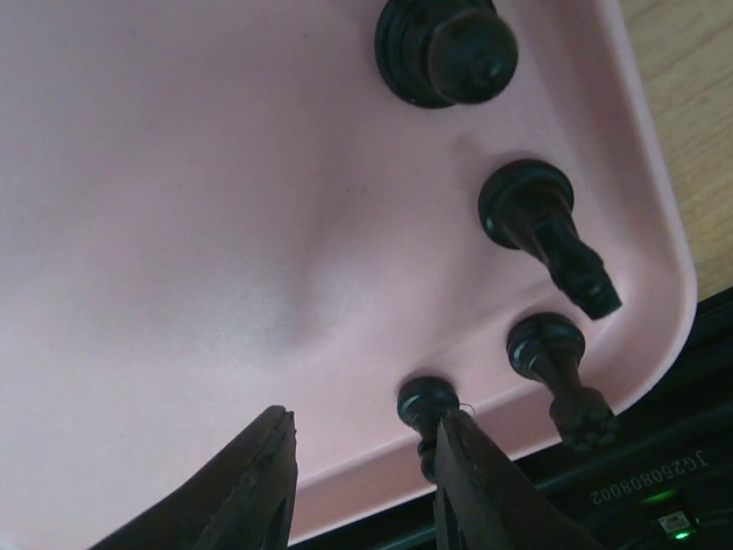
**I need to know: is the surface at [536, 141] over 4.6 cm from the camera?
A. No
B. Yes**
B

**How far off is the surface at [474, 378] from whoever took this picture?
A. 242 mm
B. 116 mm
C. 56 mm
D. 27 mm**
B

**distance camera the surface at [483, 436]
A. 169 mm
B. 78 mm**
B

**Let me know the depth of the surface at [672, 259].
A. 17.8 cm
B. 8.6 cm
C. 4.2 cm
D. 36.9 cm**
B

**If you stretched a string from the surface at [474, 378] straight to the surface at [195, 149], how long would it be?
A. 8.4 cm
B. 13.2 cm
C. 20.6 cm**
A

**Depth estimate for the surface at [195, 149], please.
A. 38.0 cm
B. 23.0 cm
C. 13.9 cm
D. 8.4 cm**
D

